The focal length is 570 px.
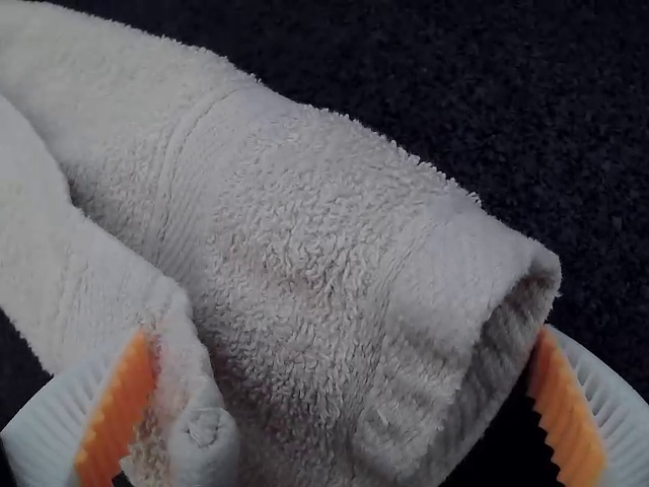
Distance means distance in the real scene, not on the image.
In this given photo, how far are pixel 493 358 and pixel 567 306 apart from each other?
0.021 meters

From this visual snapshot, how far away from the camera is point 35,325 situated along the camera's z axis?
0.140 meters

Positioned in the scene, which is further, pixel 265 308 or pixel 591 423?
pixel 265 308

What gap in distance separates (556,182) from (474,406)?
54 mm

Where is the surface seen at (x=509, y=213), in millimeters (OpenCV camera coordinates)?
(40, -9, 122)

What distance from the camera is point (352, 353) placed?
0.111m

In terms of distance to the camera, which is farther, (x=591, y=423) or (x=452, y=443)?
(x=452, y=443)

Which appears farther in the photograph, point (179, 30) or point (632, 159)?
point (179, 30)

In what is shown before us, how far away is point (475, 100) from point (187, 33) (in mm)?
102

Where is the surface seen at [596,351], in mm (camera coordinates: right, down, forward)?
(58, 21, 108)

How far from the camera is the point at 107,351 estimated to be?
0.111 m

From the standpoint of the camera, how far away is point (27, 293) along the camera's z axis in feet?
0.465

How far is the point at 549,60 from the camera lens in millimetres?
125

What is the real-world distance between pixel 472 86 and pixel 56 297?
0.123 m

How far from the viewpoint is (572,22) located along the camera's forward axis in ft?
0.406

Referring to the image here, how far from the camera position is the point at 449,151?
13.0cm

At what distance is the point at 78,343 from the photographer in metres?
0.131

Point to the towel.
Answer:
[293, 232]
